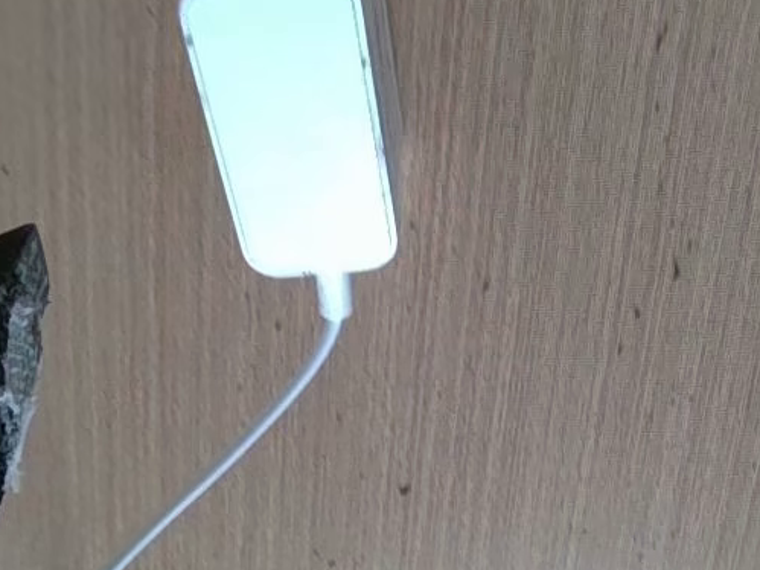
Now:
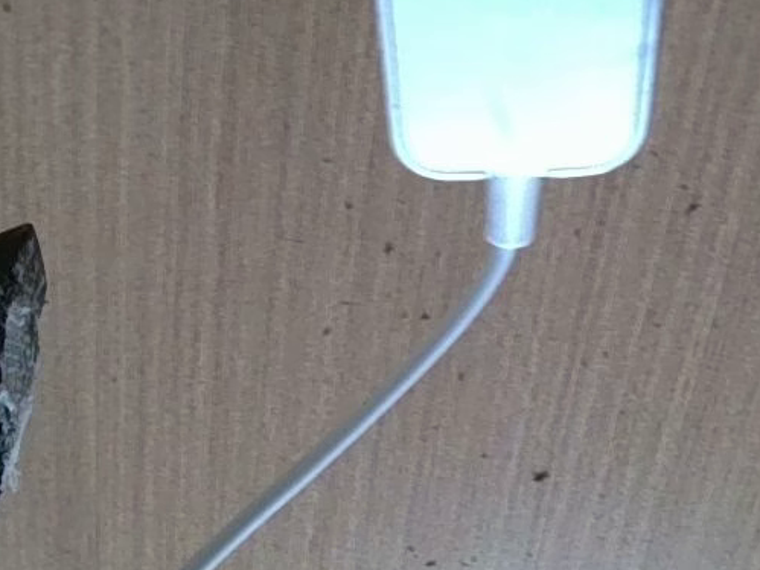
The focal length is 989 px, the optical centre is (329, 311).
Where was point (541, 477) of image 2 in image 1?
[405, 491]
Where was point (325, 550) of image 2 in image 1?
[253, 557]
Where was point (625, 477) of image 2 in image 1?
[466, 487]
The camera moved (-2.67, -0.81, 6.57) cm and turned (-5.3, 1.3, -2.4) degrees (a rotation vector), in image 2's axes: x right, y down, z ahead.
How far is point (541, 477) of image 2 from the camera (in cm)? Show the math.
Match in image 1: (405, 491)
Lens distortion: small
Corrected for the turn = (405, 491) rotated by (5.3, -1.3, 2.4) degrees = (376, 400)
Shift in x = 376 - 541 = -165 px
Pixels from centre = 376 - 329 = 47 px
Depth = (focal length * move right - pixels from centre * move ahead) / shift = (989 * (-2.67) - 47 * 6.57) / (-165) = (-2640.63 - 308.79) / (-165) = -2949.42 / (-165) = 17.9 cm
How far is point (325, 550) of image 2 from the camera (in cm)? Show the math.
Match in image 1: (253, 557)
Lens distortion: small
Corrected for the turn = (253, 557) rotated by (5.3, -1.3, 2.4) degrees = (224, 458)
Shift in x = 224 - 325 = -101 px
Pixels from centre = 224 - 329 = -105 px
Depth = (focal length * move right - pixels from centre * move ahead) / shift = (989 * (-2.67) - (-105) * 6.57) / (-101) = (-2640.63 - (-689.85)) / (-101) = -1950.78 / (-101) = 19.3 cm
